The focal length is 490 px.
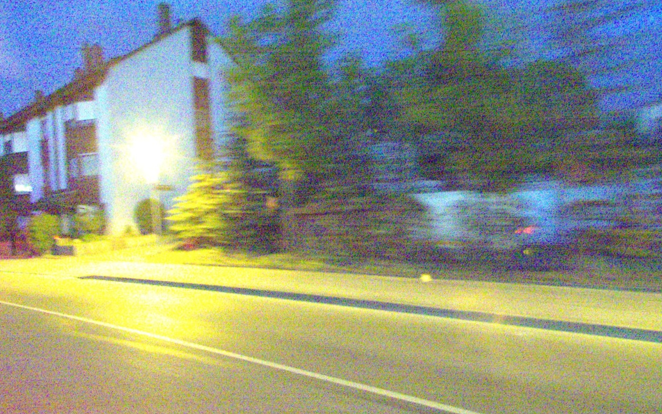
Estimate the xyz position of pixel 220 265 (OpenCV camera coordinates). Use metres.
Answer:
(-3.46, 1.80, 15.24)

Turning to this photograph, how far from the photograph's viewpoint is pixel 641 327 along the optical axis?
6.32m

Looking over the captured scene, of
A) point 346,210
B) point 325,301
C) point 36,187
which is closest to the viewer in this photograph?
point 325,301

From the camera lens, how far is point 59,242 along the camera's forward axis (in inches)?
911

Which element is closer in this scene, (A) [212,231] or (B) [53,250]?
(A) [212,231]

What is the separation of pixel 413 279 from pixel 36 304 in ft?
26.8

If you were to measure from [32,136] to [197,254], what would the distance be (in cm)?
2016

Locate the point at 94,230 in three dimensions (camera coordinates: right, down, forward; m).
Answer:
(-11.21, 1.10, 22.84)

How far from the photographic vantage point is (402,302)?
28.1 feet

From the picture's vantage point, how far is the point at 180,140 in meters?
27.1

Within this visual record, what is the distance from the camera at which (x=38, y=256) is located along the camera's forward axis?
937 inches

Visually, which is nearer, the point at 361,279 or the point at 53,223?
the point at 361,279

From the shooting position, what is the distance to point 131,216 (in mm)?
24589

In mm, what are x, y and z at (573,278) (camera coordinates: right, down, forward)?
(4400, 1266, 9127)

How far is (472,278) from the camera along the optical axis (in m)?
10.2

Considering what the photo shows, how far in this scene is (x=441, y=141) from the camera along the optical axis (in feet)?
84.1

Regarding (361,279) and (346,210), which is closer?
(361,279)

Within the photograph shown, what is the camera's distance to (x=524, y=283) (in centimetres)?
950

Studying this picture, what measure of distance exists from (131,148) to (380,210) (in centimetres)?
1600

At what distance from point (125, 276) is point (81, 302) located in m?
4.45

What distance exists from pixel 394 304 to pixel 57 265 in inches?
673

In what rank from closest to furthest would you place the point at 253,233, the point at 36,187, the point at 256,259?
1. the point at 256,259
2. the point at 253,233
3. the point at 36,187

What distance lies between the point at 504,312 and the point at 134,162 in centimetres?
2184
